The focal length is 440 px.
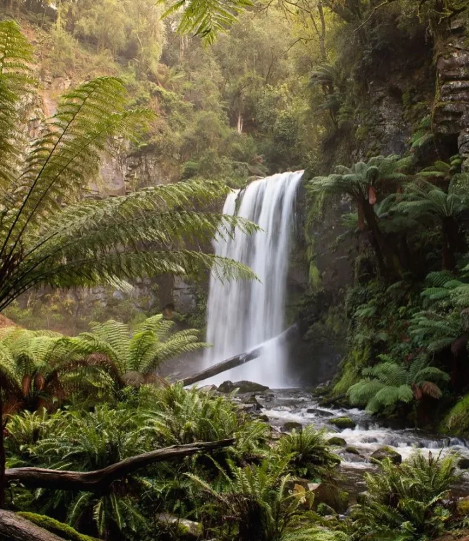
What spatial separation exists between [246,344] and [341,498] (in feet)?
43.1

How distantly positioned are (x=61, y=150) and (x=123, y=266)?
0.77 m

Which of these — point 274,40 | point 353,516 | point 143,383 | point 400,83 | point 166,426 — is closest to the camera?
point 353,516

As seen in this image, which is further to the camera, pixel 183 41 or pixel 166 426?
pixel 183 41

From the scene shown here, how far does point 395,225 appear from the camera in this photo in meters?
9.80

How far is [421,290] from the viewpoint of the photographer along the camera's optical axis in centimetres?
967

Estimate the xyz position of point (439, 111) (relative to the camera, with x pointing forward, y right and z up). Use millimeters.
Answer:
(10221, 4784, 3690)

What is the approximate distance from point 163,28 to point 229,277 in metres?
25.6

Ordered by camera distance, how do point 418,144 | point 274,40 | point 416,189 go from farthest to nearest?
point 274,40
point 418,144
point 416,189

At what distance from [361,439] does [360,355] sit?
413 cm

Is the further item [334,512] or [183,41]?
[183,41]

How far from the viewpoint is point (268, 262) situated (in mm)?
16597

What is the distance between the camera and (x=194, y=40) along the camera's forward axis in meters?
28.6

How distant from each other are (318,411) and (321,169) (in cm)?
975

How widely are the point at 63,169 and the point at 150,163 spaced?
2009 cm

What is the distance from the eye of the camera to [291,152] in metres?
23.1

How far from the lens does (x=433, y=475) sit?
2726 mm

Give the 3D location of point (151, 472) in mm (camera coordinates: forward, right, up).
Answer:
(3222, -616, -1497)

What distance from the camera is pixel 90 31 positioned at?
22.6 metres

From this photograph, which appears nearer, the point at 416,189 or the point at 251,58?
the point at 416,189

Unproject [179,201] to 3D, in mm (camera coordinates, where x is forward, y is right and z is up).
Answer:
(2908, -356, 448)

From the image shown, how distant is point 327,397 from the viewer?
1027 cm

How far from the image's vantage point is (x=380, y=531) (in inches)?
98.1
